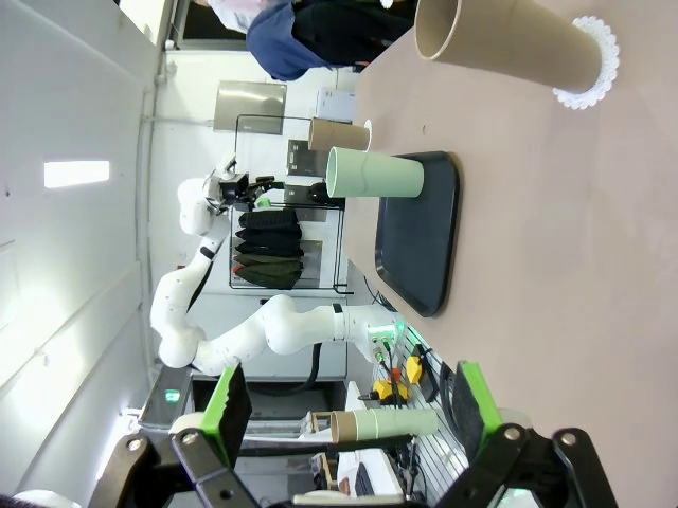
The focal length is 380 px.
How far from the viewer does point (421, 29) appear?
285 millimetres

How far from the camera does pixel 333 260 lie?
181.27 inches

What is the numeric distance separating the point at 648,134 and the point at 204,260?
1.044 meters

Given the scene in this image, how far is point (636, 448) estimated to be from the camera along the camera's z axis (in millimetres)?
212

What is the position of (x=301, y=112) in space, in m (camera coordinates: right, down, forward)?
(-0.424, -1.605, 3.884)

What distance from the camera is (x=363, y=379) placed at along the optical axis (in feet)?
12.369

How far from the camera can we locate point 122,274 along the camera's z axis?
3.155 m

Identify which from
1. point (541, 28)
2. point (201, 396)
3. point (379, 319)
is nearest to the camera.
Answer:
point (541, 28)

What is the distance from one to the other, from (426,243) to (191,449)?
1.883 ft

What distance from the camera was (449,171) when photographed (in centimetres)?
53.7

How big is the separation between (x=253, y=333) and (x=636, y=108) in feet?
3.267

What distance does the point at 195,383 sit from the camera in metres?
4.369

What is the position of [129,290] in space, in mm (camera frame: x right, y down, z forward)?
(-2009, 262, 3276)

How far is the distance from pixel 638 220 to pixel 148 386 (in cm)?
454.7

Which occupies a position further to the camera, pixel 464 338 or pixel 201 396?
pixel 201 396

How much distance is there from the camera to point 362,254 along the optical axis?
101.9 cm

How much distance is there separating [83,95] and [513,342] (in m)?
2.903

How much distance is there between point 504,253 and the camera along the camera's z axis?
0.420m

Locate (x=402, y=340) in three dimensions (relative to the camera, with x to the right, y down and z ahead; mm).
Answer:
(171, 217, 1059)

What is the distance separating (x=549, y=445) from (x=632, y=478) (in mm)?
249

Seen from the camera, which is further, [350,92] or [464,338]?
[350,92]

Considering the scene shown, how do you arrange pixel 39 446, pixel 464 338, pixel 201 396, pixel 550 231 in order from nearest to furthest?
pixel 550 231, pixel 464 338, pixel 39 446, pixel 201 396

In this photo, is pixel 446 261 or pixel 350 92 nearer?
pixel 446 261
